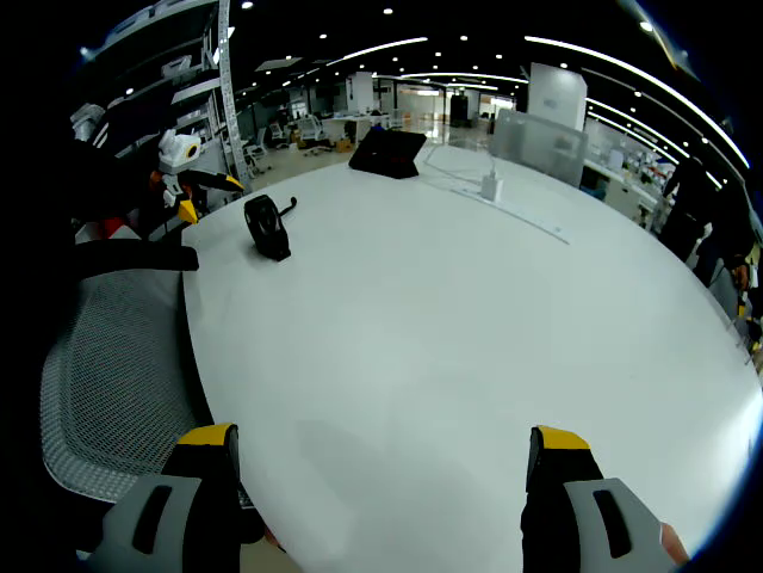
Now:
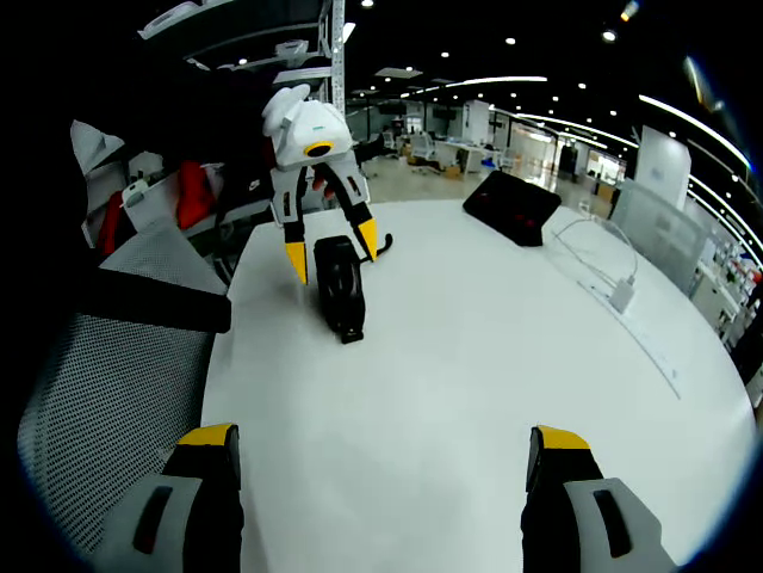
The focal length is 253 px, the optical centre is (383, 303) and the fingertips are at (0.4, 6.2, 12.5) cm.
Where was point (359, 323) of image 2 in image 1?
[286, 245]
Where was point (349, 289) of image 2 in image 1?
[274, 224]
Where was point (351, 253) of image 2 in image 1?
[270, 202]
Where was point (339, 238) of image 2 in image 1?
[260, 196]
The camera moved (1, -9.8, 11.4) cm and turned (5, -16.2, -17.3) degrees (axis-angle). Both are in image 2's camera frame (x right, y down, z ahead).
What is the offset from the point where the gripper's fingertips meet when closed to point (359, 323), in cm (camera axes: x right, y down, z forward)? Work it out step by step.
In image 1: (286, 245)
Lens distortion: too large to triangulate
Depth by eye ~ 26.2 cm
Right of the camera = (x - centre x) * depth / focal length = (359 - 383) * 26.2 / 253 = -2.5 cm
Down from the camera = (y - centre y) * depth / focal length = (323 - 303) * 26.2 / 253 = 2.1 cm
From the fingertips = (right, down, depth) - fingertips = (-2.5, 2.1, 26.2) - (0.4, 6.2, 12.5) = (-2.9, -4.1, 13.7) cm
Would the fingertips close on that exact spot? no
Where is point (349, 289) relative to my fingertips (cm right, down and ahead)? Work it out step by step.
In image 1: (274, 224)
Lens distortion: too large to triangulate
Depth by eye ~ 25.5 cm
Right of the camera = (x - centre x) * depth / focal length = (349 - 383) * 25.5 / 253 = -3.4 cm
Down from the camera = (y - centre y) * depth / focal length = (289 - 303) * 25.5 / 253 = -1.4 cm
From the fingertips = (right, down, depth) - fingertips = (-3.4, -1.4, 25.5) - (0.4, 6.2, 12.5) = (-3.8, -7.6, 13.0) cm
Would the fingertips close on that exact spot? no
